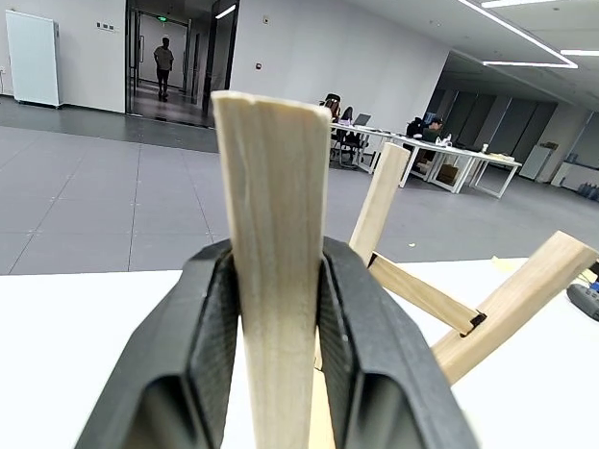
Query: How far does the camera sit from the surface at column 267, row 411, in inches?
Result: Approximately 3.8 in.
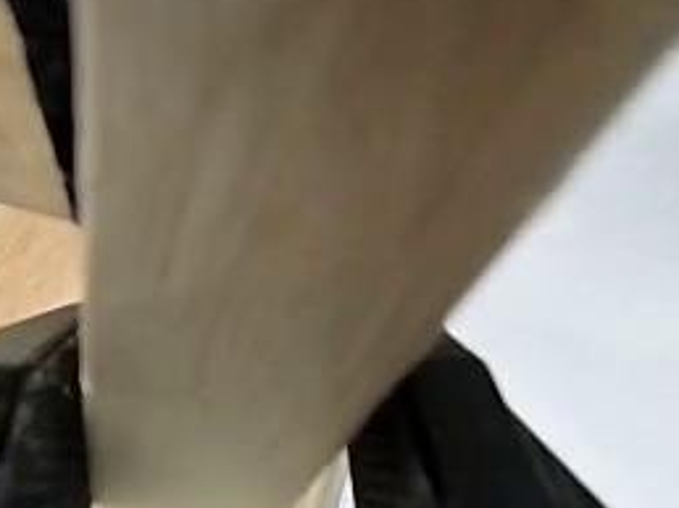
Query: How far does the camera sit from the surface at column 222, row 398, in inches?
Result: Approximately 2.7 in.
